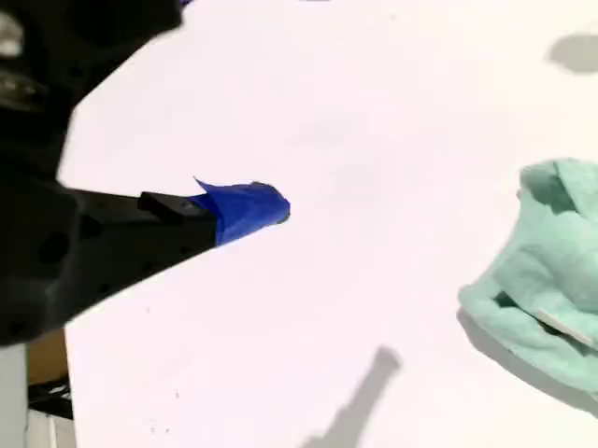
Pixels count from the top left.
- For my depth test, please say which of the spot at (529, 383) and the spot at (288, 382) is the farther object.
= spot at (288, 382)
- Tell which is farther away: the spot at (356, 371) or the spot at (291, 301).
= spot at (291, 301)
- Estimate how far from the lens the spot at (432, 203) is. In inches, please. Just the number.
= 8.7
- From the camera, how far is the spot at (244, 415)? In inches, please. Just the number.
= 9.0
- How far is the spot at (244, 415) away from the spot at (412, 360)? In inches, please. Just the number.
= 4.1
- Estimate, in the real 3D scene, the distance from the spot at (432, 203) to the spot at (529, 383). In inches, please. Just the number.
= 4.0
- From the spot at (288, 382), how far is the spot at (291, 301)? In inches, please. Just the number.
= 1.9
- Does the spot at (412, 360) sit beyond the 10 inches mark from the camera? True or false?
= False
